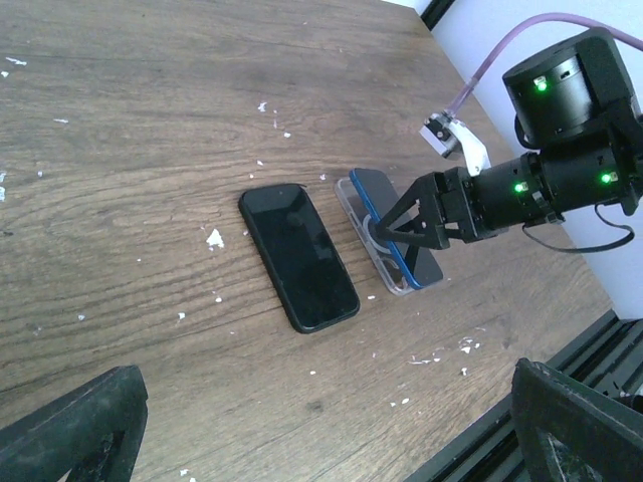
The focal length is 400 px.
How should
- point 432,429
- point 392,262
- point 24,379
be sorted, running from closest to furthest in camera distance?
point 24,379 → point 432,429 → point 392,262

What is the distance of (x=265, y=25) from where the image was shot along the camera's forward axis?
0.552 m

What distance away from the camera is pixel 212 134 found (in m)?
0.414

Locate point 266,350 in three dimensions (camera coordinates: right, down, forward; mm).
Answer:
(-49, 89, 330)

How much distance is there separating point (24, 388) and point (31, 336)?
0.107 feet

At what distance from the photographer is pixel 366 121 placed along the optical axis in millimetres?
557

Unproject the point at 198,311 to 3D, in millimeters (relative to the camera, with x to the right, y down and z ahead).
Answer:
(-103, 55, 319)

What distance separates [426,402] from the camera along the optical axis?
38.2 centimetres

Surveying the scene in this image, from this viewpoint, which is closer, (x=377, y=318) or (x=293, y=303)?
(x=293, y=303)

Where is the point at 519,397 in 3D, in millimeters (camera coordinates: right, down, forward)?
(45, 36, 91)

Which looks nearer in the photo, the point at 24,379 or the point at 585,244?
the point at 24,379

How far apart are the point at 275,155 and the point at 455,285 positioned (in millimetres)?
265

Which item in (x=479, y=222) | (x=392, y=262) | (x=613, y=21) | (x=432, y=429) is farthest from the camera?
(x=613, y=21)

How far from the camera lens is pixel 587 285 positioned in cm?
63.1

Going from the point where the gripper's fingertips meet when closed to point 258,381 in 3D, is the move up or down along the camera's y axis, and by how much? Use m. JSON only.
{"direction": "down", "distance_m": 0.075}

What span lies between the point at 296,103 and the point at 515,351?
41.2cm

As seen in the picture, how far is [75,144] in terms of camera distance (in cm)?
33.7

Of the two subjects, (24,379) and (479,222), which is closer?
(24,379)

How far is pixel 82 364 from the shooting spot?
0.869ft

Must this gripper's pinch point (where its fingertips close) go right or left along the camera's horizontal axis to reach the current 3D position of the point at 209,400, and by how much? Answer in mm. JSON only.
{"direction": "left", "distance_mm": 87}

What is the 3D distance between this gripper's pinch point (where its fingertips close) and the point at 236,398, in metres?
0.233

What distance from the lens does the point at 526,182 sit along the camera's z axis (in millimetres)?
317

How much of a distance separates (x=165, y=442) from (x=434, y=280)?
29.5 cm

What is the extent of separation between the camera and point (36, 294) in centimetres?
27.1

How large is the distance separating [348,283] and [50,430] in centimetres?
33.5

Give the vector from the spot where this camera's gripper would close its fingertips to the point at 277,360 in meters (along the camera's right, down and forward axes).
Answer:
(-0.041, 0.063, 0.236)

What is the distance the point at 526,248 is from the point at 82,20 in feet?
2.096
